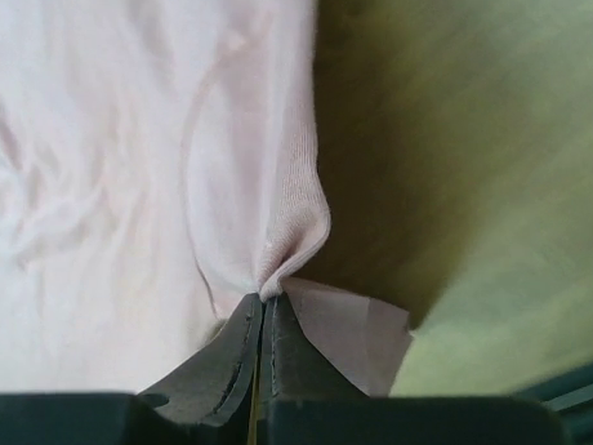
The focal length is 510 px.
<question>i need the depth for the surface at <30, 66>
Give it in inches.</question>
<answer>The camera is 14 in from the surface at <30, 66>.</answer>
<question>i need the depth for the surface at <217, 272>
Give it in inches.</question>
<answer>The camera is 12 in from the surface at <217, 272>.</answer>
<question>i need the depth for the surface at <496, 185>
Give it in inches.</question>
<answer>The camera is 9 in from the surface at <496, 185>.</answer>
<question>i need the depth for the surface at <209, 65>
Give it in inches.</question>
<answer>The camera is 11 in from the surface at <209, 65>.</answer>
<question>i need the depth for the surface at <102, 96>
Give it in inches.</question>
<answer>The camera is 13 in from the surface at <102, 96>.</answer>
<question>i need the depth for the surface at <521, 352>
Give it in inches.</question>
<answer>The camera is 9 in from the surface at <521, 352>.</answer>
